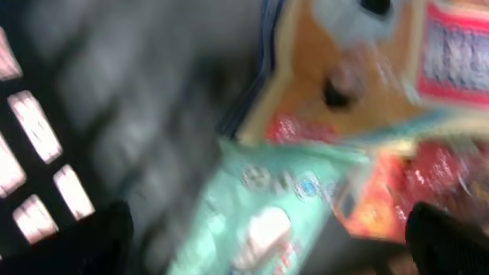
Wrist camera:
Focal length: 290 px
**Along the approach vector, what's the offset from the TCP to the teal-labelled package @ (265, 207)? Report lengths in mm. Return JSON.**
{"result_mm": 41}

